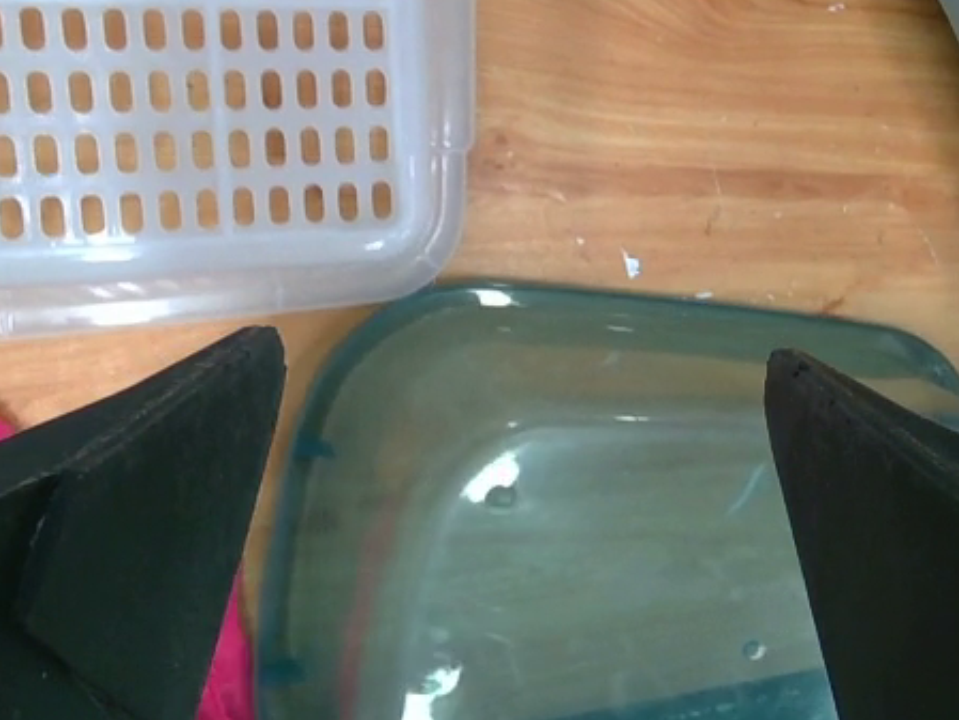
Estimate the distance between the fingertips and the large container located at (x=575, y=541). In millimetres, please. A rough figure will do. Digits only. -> 276
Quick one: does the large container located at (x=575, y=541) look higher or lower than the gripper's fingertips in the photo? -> lower
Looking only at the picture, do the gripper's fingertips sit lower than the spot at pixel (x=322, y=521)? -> no
